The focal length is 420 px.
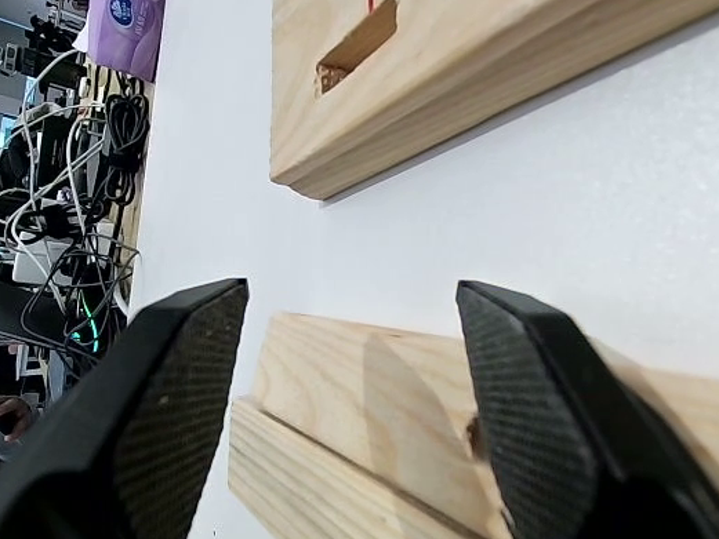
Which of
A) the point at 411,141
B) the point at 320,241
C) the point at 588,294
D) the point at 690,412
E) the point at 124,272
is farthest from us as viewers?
the point at 124,272

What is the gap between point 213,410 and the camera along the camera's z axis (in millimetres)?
81

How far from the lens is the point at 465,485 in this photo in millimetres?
93

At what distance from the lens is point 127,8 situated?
45.4 centimetres

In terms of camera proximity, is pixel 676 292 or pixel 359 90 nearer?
pixel 676 292

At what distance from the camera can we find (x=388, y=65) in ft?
0.385

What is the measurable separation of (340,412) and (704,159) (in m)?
0.110

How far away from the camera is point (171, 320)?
0.069 metres

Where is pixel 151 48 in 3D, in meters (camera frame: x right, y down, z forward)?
(-0.235, -0.249, 0.479)

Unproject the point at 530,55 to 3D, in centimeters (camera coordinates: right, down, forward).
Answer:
(3.8, -4.7, 9.4)

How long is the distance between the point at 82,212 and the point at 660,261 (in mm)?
621

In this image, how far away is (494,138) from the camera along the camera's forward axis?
12.1cm

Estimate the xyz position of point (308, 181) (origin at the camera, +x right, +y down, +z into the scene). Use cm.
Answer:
(-1.9, -3.4, 15.9)

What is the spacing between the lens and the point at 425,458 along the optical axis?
0.336 ft

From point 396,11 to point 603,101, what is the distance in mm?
64

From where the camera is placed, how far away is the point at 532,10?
3.39 inches

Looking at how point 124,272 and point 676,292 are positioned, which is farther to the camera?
point 124,272

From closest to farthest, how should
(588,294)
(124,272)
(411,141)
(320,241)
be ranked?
(588,294)
(411,141)
(320,241)
(124,272)

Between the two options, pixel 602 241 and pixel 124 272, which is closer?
pixel 602 241

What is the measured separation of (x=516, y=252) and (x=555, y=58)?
0.046 m

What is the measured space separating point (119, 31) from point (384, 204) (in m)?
0.468

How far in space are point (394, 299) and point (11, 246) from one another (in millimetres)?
671

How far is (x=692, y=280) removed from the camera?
0.082 meters
